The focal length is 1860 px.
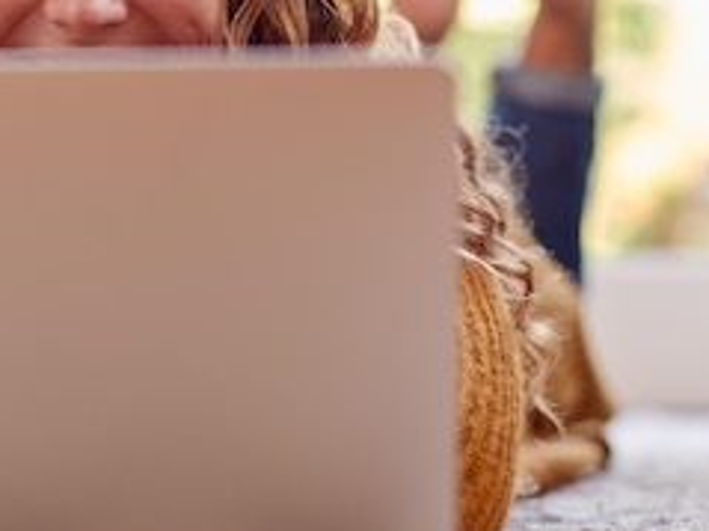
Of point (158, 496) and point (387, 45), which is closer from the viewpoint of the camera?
point (158, 496)

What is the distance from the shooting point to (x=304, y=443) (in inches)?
25.8

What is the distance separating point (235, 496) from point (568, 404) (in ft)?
2.92

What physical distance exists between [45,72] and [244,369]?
123 millimetres

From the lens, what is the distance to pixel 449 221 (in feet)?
2.12

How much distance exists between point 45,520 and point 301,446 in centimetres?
10

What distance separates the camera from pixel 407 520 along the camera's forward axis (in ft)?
2.25

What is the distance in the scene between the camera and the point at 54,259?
2.05 feet

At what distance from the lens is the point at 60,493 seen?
2.16 feet

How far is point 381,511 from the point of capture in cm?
68

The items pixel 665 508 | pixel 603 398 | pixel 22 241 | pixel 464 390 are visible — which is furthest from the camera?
pixel 603 398

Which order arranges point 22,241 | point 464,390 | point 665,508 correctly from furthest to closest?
1. point 665,508
2. point 464,390
3. point 22,241

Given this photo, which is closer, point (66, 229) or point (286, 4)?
point (66, 229)

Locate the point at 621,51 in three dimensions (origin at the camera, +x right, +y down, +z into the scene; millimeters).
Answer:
(346, -279, 2469)

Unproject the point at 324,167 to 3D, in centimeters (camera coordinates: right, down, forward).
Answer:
(-1, -3, 63)

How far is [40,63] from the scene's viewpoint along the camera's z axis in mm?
614

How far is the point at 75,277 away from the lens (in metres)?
0.63

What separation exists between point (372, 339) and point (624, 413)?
174 cm

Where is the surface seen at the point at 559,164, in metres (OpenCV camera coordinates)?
(0.18, -0.09, 1.67)

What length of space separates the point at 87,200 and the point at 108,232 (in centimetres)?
1

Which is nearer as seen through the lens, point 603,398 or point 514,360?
point 514,360

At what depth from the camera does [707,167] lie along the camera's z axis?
2.50m

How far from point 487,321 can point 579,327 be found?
608mm
